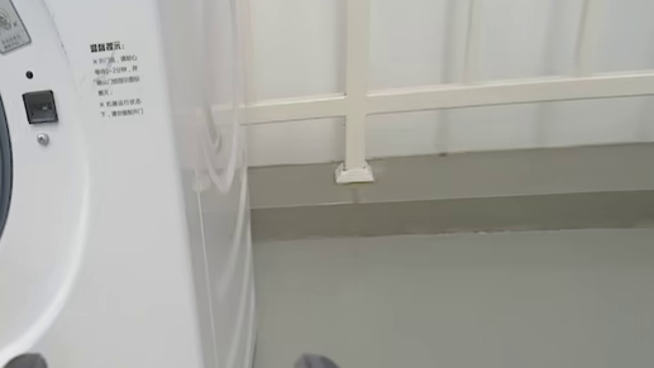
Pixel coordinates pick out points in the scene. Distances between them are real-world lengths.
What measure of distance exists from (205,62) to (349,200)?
687 mm

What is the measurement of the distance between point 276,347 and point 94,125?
0.587 metres

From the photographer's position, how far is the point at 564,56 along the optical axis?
1228 mm

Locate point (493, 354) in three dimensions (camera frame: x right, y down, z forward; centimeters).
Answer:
(21.1, 22.4, 88.9)

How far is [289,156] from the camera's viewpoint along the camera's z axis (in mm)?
1268

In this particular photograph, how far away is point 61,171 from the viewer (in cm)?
41.2

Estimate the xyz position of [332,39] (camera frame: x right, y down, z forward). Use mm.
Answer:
(0, -243, 1161)

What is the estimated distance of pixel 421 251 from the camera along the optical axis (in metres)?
1.165

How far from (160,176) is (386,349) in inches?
23.03

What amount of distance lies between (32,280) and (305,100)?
767 mm

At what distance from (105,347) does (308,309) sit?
0.569 meters

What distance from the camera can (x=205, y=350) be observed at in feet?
1.519

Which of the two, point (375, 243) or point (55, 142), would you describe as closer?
point (55, 142)

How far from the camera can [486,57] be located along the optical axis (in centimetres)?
122.1

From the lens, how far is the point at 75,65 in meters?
0.370

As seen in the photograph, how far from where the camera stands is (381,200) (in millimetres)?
1178

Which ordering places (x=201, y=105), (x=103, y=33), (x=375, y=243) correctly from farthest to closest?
(x=375, y=243)
(x=201, y=105)
(x=103, y=33)

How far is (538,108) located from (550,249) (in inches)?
12.11

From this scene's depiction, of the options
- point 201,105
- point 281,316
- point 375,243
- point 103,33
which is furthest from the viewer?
point 375,243

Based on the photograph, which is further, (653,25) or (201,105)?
(653,25)

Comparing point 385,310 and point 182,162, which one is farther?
point 385,310

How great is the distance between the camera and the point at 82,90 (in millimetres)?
376

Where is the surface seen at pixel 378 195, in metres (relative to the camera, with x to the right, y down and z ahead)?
(0.084, 0.022, 1.198)
